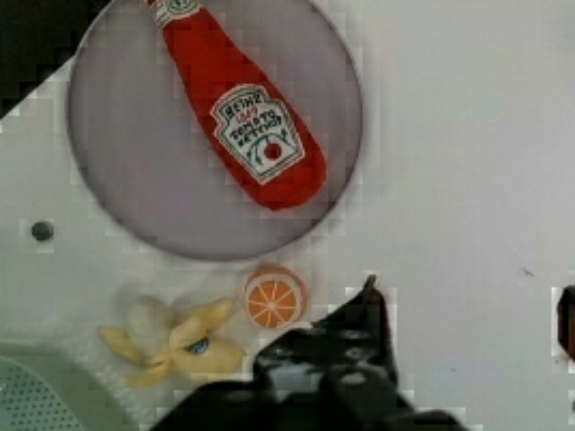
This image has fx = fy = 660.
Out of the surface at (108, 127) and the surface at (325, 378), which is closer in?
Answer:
the surface at (325, 378)
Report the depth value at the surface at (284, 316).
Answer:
566mm
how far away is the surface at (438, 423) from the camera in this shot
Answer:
83mm
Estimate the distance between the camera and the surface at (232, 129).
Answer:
511mm
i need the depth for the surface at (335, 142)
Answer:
563mm
